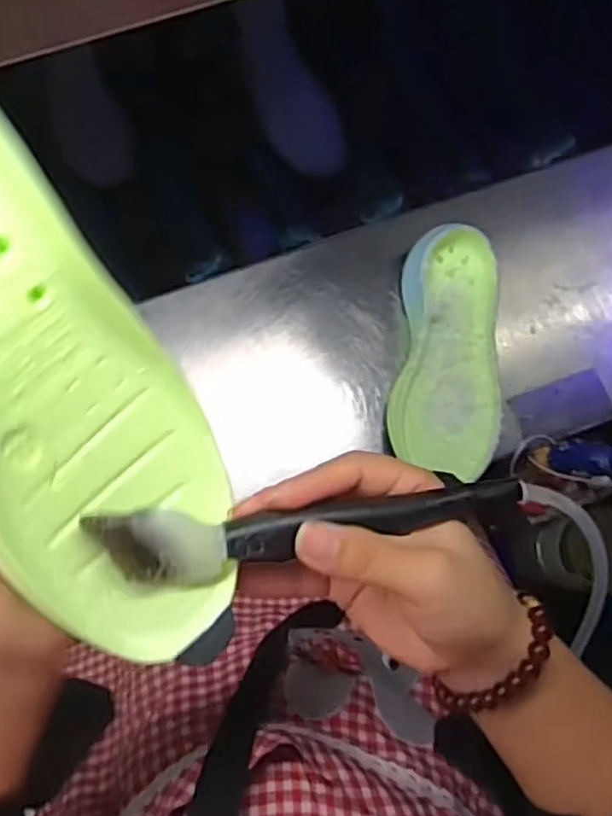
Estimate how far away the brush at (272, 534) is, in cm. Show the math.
Edge pixels: (83, 531), (517, 496)
True size parallel to the image plane ≈ 16.6 cm
Size in the image = sqrt((517 - 83)^2 + (531 - 496)^2) = 435 px
Focal length ≈ 680 px
Distance = focal length * true size / size in the image = 680 * 16.6 / 435 = 25.9 cm
